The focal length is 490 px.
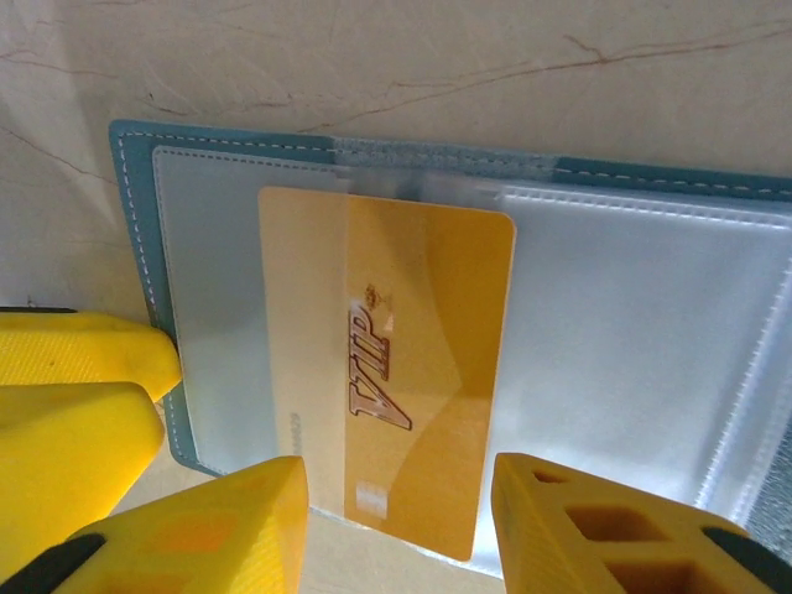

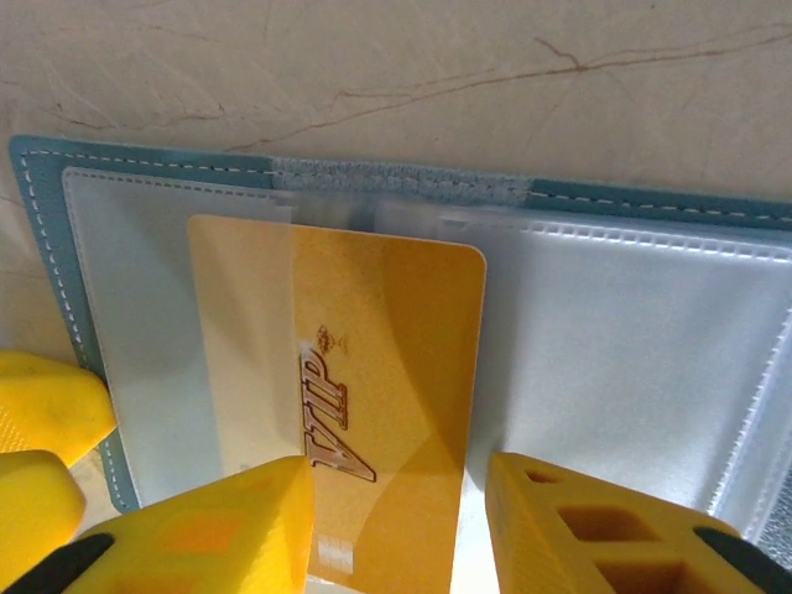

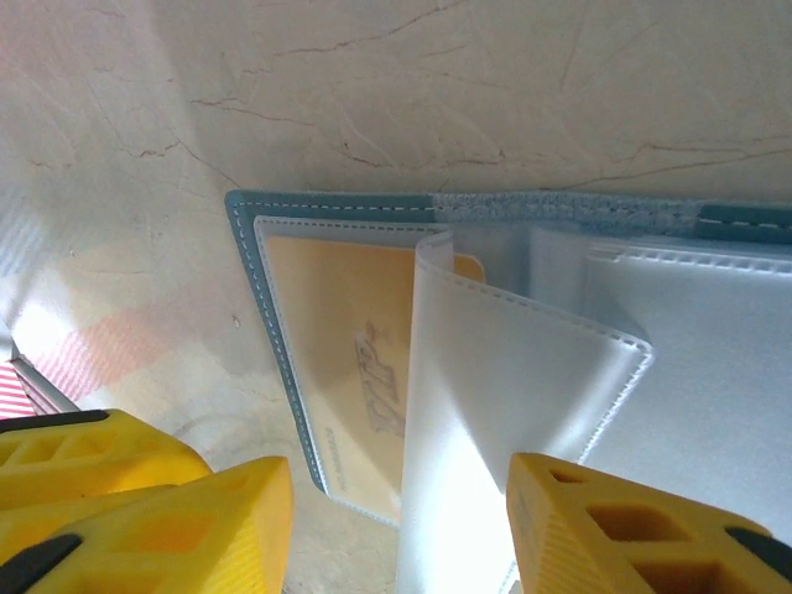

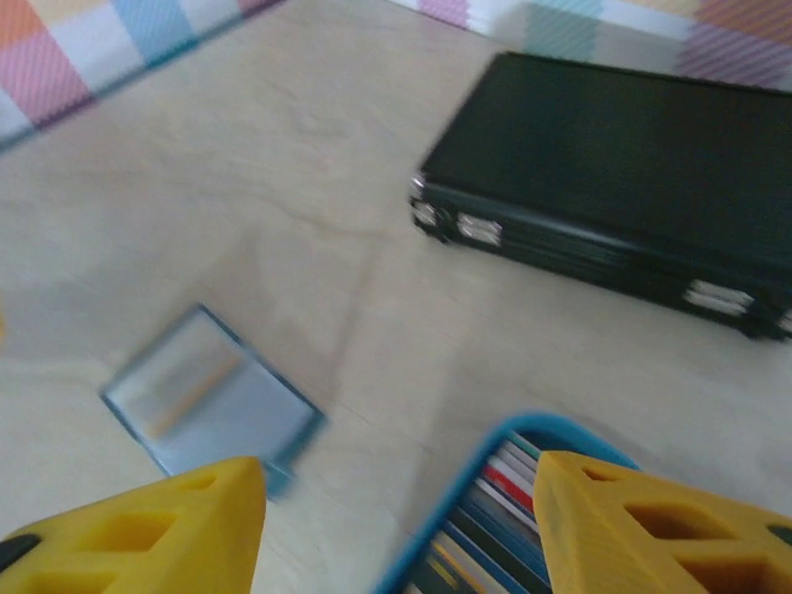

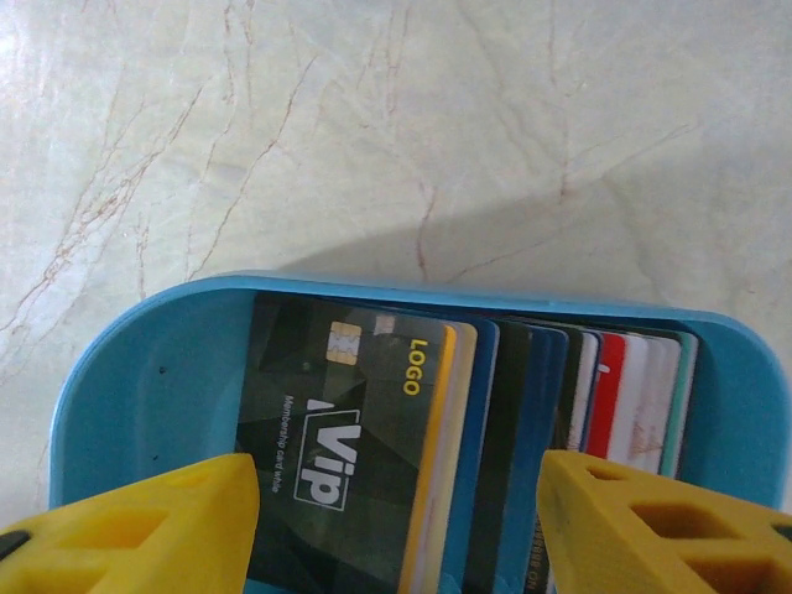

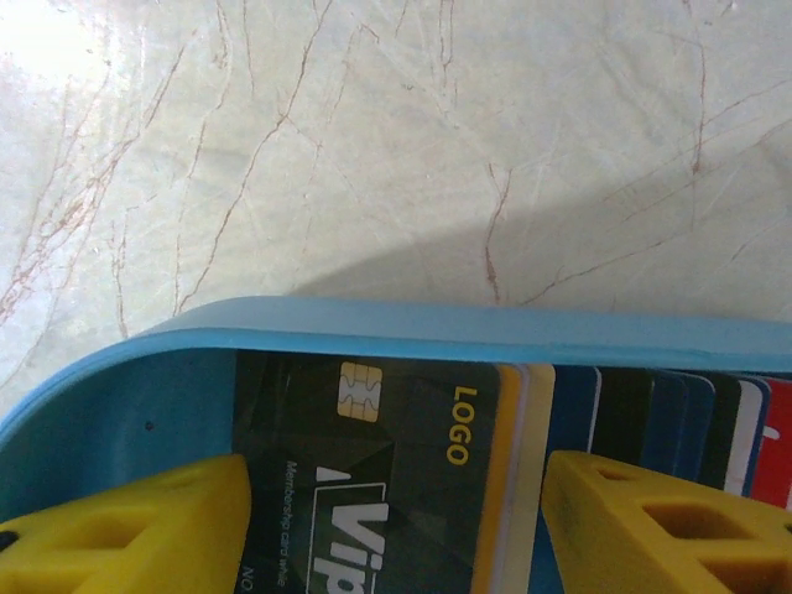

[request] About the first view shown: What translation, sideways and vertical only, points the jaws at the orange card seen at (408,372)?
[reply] Right by 2 millimetres, up by 13 millimetres.
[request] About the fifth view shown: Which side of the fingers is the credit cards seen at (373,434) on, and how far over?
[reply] Left by 6 millimetres.
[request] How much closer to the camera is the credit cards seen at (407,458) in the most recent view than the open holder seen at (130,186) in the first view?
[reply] 32 millimetres.
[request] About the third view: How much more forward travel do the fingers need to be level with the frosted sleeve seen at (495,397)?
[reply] 5 millimetres.
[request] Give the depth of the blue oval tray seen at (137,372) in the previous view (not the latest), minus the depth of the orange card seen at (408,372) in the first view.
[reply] 25 millimetres.
